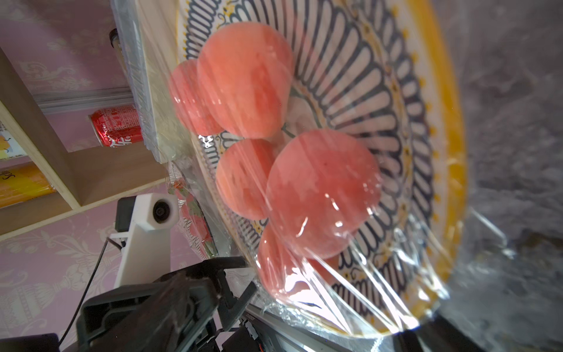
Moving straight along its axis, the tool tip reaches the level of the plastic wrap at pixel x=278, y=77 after 0.034 meters.
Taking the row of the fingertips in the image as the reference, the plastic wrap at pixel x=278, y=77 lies above it.
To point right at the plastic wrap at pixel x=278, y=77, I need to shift 0.002 meters left and 0.084 meters up.
